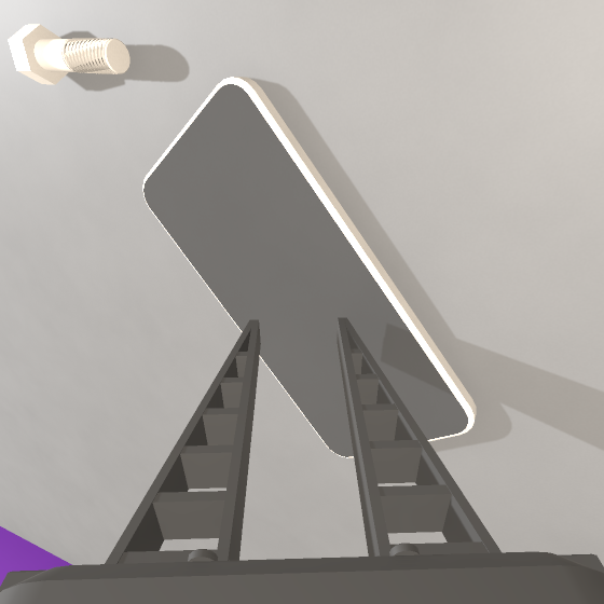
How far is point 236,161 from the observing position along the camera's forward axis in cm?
15.9

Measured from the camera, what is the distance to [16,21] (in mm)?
189

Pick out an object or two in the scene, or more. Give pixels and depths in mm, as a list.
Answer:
- bolt (65, 55): 166 mm
- phone (293, 264): 168 mm

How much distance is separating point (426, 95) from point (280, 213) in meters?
0.062

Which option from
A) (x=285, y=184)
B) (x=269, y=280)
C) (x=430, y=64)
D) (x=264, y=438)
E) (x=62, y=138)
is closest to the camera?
(x=430, y=64)

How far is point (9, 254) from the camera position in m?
0.281

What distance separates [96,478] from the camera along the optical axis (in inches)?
15.26

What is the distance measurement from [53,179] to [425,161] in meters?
0.193

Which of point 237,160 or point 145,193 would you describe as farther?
point 145,193

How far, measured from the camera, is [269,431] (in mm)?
238

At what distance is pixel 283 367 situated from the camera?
0.647 ft

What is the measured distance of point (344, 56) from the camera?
133 mm

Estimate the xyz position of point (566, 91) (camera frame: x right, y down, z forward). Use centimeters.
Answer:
(6.9, -5.5, 11.2)

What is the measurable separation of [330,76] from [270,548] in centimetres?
29.2

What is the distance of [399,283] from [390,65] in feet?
0.235

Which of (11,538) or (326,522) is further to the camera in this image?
(11,538)

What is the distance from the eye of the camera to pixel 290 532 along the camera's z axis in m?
0.275

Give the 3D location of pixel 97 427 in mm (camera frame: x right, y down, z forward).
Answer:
(-161, 99, 338)
